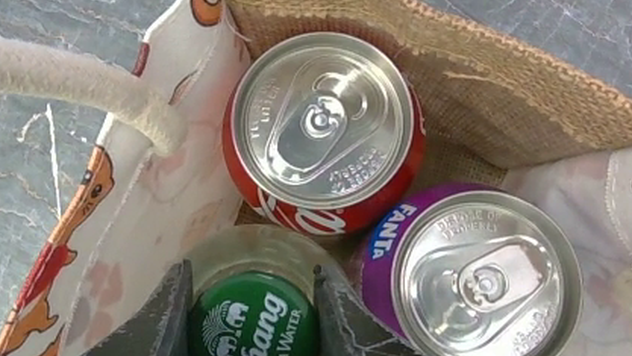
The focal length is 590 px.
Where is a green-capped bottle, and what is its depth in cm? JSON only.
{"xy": [253, 324], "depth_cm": 10.4}
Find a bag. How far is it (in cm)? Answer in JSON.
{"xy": [516, 120], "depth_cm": 18.2}
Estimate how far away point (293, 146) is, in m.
0.18
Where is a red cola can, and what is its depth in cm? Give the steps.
Location: (323, 123)
Edges: (249, 203), (394, 66)
Apparent span = sqrt((394 - 249)^2 + (203 - 66)^2) = 199 px
Real span: about 6.0 cm
Depth = focal length * real span / apparent span = 590 * 6.0 / 199 = 17.8 cm
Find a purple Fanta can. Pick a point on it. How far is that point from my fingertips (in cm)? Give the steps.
Where the fingertips would meet: at (257, 284), depth: about 14.9 cm
Purple Fanta can: at (469, 271), depth: about 16.7 cm
Ahead = object depth - fingertip depth = 16.7 - 14.9 = 1.8 cm
Right of the fingertips: about 5.9 cm
Down from the fingertips: about -0.1 cm
Total distance = sqrt(ahead^2 + right^2 + down^2) = sqrt(1.8^2 + 5.9^2 + (-0.1)^2) = 6.2 cm
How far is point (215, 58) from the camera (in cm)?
17.2
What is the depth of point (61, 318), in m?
0.17
